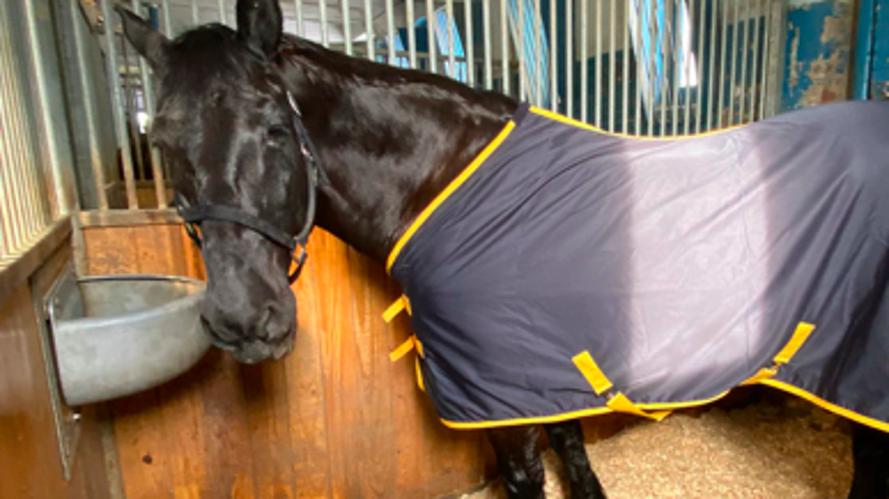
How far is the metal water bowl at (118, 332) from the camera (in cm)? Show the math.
Endpoints: (53, 340), (211, 340)
Physical span ≈ 33.3 cm
Apparent span = 211 − 53 = 158 px
Focal length ≈ 580 px
Depth = focal length × physical span / apparent span = 580 × 33.3 / 158 = 122.2 cm
